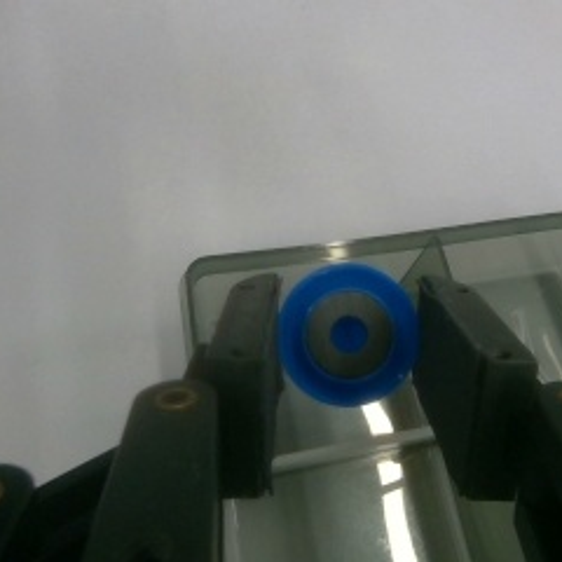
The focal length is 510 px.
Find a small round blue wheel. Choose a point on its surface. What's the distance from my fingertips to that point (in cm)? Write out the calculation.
Where the fingertips would meet: at (341, 310), depth ≈ 11.2 cm
Small round blue wheel: at (347, 329), depth ≈ 9.4 cm
Forward = object depth - fingertip depth = 9.4 - 11.2 = -1.8 cm
Right of the fingertips ≈ 0.0 cm
Down from the fingertips ≈ 0.2 cm
Distance = √(forward² + right² + down²) = √((-1.8)² + 0.0² + 0.2²) = 1.8 cm
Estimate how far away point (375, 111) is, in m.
0.203
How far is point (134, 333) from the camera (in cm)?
15.6
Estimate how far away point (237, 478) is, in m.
0.074
